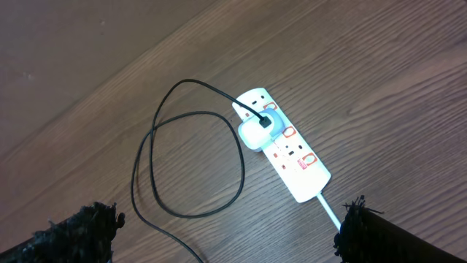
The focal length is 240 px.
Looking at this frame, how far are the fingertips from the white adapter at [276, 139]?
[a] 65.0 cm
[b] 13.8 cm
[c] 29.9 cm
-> [c]
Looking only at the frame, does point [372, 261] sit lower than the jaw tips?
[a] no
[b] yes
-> [b]
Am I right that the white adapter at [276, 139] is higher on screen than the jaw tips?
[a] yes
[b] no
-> [a]
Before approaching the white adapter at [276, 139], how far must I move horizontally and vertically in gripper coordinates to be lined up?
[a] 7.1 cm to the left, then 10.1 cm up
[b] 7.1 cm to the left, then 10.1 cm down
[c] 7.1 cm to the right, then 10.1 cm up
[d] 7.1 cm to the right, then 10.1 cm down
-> [d]
